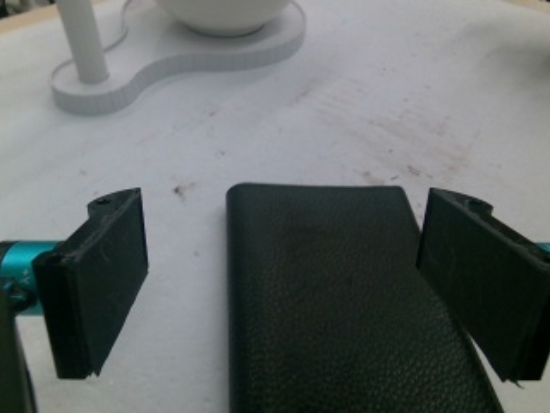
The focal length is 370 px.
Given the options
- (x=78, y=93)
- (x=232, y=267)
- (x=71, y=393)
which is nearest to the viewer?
(x=71, y=393)

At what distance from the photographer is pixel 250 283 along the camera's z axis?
154 millimetres

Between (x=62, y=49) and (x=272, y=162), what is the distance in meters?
0.213

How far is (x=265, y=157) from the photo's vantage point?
23.0cm

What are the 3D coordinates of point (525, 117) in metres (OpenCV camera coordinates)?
(0.193, -0.069, 0.302)

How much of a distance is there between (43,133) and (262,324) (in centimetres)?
18.3

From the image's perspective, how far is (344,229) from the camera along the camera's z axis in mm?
178

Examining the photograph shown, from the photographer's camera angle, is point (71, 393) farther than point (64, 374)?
Yes

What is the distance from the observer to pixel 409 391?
0.436 feet

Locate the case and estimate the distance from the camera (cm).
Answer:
(341, 293), 15.5 cm

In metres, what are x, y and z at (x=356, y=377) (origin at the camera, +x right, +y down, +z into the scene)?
(0.029, 0.061, 0.134)

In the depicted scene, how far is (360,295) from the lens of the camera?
15.6cm

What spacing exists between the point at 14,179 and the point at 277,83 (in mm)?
194

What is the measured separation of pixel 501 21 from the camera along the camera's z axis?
446 mm

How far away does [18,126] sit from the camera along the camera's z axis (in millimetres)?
222

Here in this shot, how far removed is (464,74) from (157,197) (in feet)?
0.970

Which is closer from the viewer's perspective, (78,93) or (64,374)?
(64,374)

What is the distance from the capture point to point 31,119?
0.228 m
